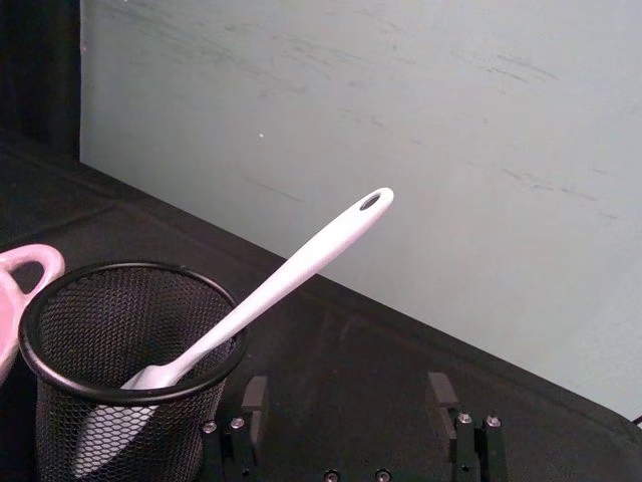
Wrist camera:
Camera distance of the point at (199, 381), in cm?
16
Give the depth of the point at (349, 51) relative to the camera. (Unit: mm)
636
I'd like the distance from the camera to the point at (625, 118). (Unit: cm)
56
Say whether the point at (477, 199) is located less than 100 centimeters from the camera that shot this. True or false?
true
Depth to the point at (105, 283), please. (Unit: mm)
192
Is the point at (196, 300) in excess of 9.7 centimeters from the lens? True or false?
true
